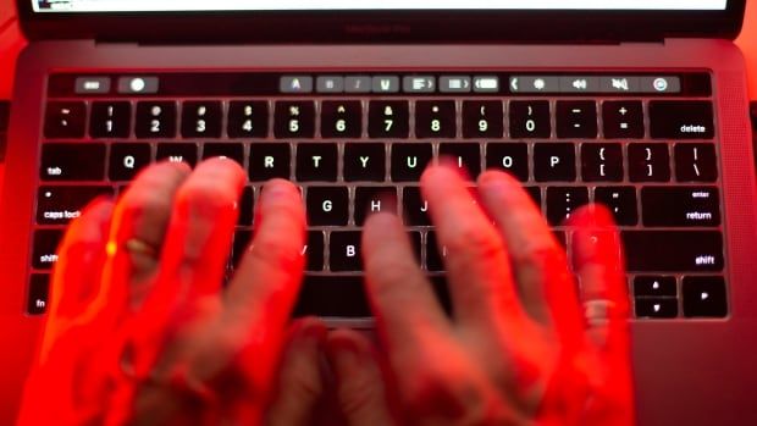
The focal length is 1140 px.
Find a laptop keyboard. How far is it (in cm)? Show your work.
Position in the image: (393, 150)
Edge pixels: (42, 145), (720, 184)
Span in pixels = √((720 - 42)² + (184 - 145)²) = 679 px
Real span ≈ 27.3 cm
Depth = focal length · real span / span in pixels = 1140 · 27.3 / 679 = 45.8 cm
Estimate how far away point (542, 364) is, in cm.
39.6
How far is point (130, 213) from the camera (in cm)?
41.3
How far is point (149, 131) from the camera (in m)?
0.464
